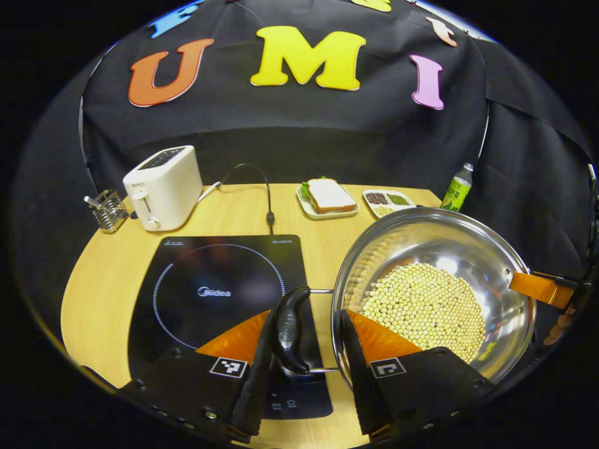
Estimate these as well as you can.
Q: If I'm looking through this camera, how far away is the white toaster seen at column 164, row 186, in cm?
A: Approximately 32.6 cm
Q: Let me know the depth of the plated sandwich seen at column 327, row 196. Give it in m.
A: Approximately 0.475 m
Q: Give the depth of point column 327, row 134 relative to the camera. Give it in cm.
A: Approximately 56.9 cm
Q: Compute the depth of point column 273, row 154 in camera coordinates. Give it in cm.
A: Approximately 59.6 cm
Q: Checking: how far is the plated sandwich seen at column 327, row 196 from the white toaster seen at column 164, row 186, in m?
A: Approximately 0.371 m
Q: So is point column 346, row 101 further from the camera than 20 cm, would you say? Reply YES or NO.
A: YES
